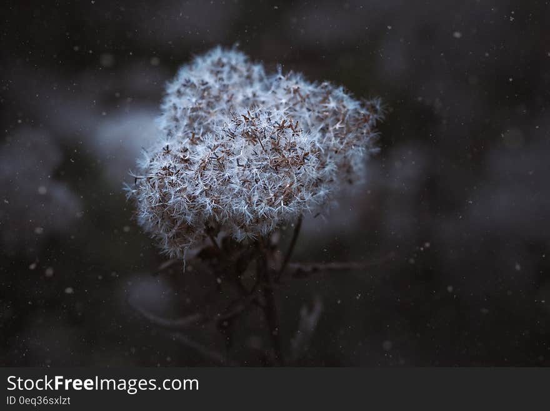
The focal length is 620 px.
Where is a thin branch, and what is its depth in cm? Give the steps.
Pixel: (269, 304)
Edge pixels: (259, 241), (280, 365)
Size in pixels = √((280 − 259)² + (365 − 241)²) = 126 px
Actual size ≈ 4.2 cm
Distance from the camera = focal length × actual size / size in pixels = 620 × 4.2 / 126 = 20.7 cm
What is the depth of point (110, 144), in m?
0.248
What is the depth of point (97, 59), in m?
0.253
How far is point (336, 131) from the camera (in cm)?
17.6
